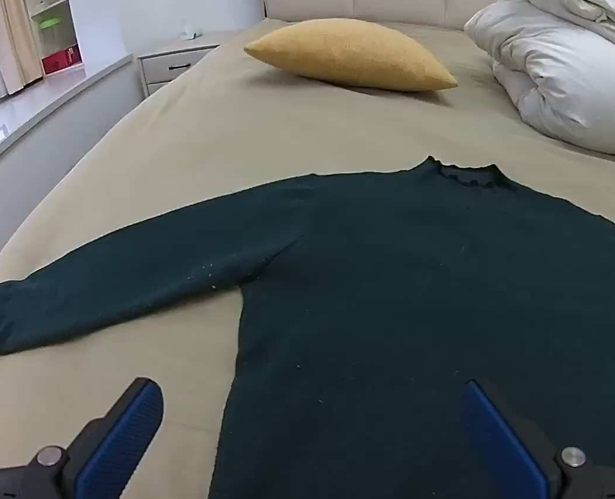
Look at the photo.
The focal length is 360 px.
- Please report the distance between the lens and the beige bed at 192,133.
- 53.0 cm.
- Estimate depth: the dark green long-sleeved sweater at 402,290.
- 27.6 cm.
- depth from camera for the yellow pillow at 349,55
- 61.1 cm.
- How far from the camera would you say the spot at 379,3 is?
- 153.5 cm.
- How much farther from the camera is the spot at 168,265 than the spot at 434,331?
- 4.0 cm.
